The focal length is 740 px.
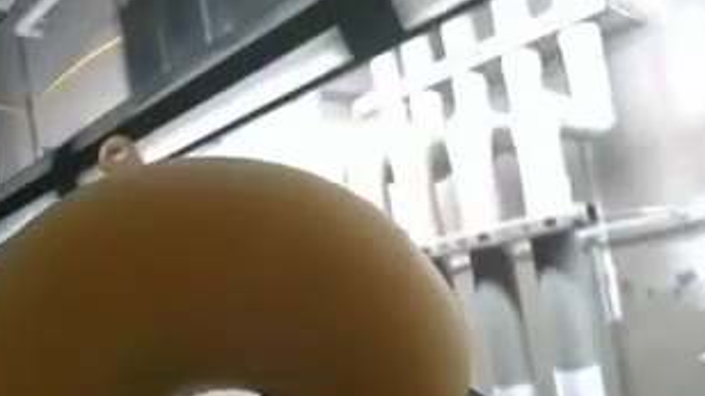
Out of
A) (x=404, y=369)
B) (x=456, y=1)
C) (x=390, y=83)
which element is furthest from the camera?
(x=390, y=83)

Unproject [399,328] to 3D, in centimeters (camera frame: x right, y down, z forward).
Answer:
(0.6, 1.6, 9.2)

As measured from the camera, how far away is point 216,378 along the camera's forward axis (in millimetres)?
93

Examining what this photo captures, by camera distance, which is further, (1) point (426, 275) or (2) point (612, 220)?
(2) point (612, 220)

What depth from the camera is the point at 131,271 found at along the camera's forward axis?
3.64 inches

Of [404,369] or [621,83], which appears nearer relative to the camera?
[404,369]

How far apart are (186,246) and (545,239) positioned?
1675 millimetres

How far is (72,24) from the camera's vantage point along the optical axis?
3.638m

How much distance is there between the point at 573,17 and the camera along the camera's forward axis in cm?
186.5

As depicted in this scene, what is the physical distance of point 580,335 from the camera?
5.245 feet

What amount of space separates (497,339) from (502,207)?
0.346m

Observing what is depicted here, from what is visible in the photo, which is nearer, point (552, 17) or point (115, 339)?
point (115, 339)

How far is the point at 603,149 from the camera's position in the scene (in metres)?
1.766

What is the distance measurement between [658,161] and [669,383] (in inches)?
20.02

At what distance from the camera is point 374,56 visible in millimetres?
1635

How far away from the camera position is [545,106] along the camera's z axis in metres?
1.853

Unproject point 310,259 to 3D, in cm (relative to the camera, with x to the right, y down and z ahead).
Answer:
(-0.5, 0.8, 9.4)

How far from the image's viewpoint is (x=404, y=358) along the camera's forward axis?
9.1cm

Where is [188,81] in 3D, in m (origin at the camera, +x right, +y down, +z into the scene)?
(-0.415, -0.290, 1.890)

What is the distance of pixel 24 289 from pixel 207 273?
0.080 feet

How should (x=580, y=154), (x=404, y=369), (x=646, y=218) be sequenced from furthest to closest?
(x=580, y=154)
(x=646, y=218)
(x=404, y=369)

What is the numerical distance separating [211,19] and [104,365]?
2453mm

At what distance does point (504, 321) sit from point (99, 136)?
4.278 feet
